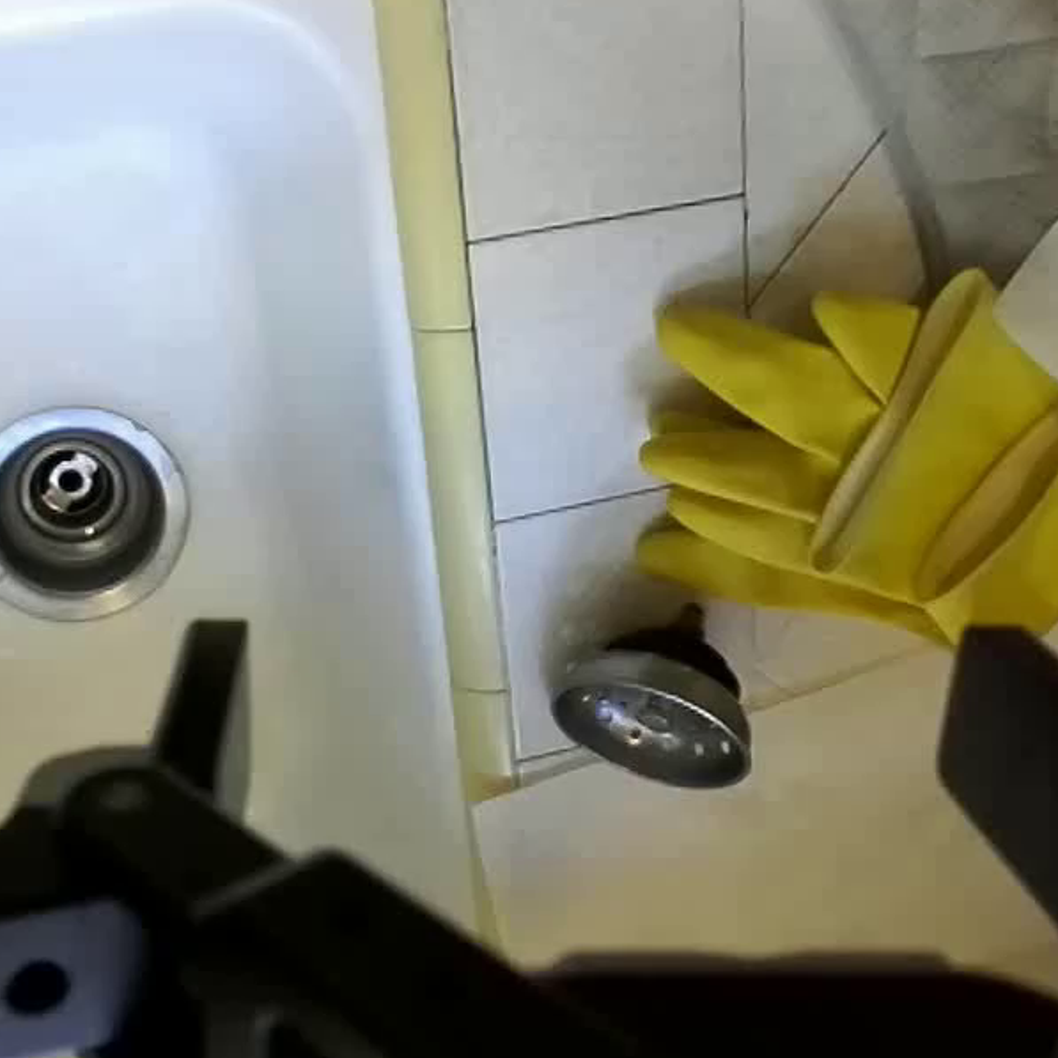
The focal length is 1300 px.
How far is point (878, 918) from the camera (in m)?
0.788
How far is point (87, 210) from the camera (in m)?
0.593
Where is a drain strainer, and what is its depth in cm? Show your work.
Location: (77, 507)
Opposite edges: (73, 408), (73, 619)
Size in the image = 619 − 408 = 211 px
True size ≈ 11.0 cm
Depth = focal length × true size ÷ size in the image = 1300 × 11.0 ÷ 211 = 67.8 cm
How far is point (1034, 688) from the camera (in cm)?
14.0
